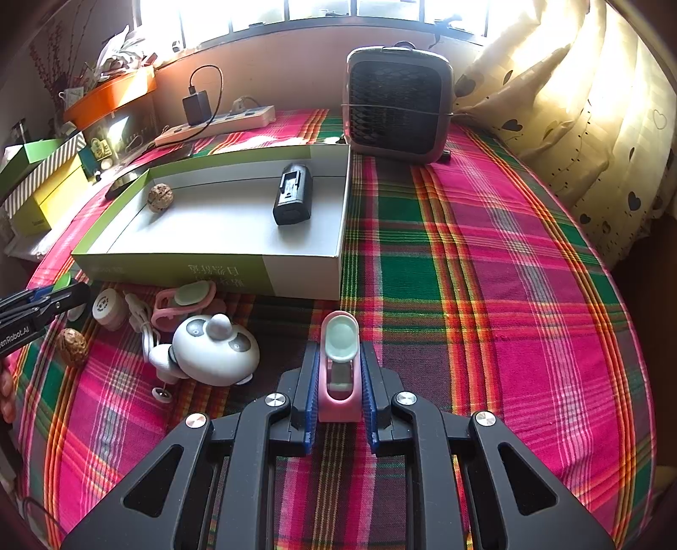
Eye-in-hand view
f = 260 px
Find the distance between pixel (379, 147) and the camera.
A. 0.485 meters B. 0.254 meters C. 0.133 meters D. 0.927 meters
B
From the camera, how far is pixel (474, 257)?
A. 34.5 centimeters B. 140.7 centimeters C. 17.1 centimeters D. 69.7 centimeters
C
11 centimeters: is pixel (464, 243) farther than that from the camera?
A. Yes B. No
A
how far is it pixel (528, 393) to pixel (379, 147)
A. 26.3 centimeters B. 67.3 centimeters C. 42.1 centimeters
A
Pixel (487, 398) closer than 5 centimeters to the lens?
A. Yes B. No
B
